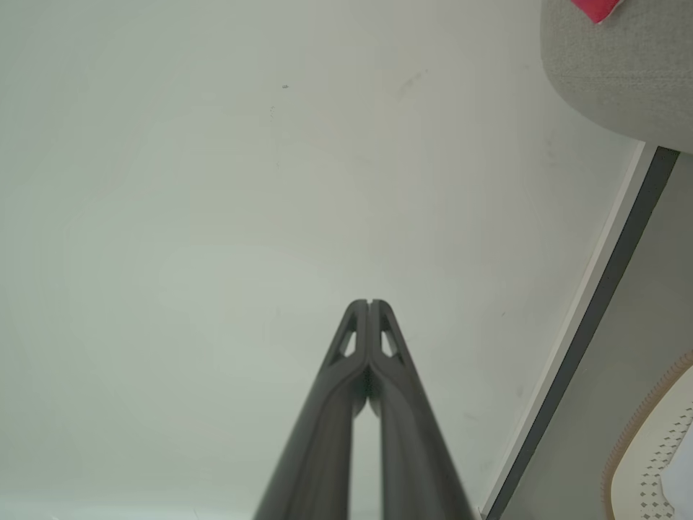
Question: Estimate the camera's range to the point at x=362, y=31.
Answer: The camera is 461 mm from the point at x=362, y=31.

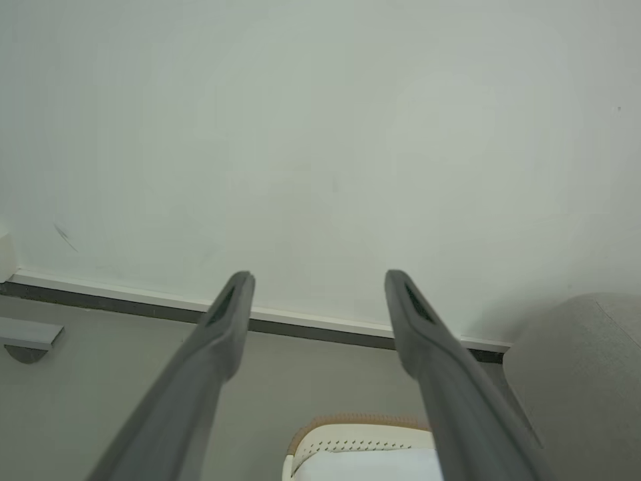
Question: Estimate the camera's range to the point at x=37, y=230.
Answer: The camera is 577 mm from the point at x=37, y=230.

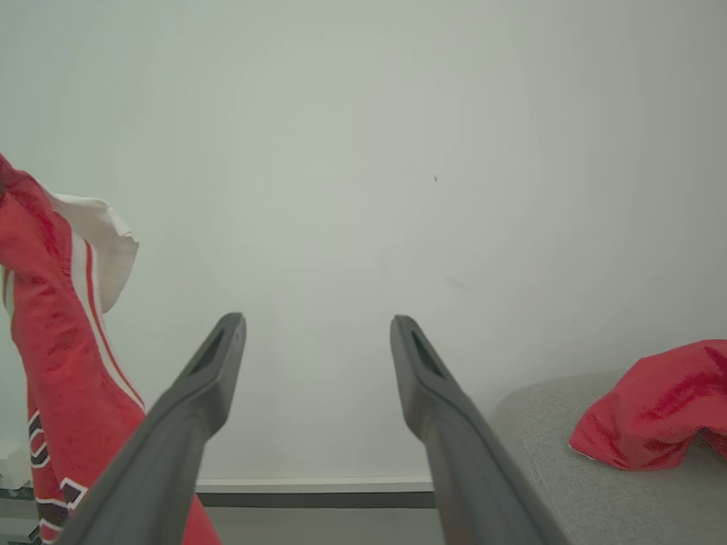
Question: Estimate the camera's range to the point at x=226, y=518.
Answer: The camera is 701 mm from the point at x=226, y=518.

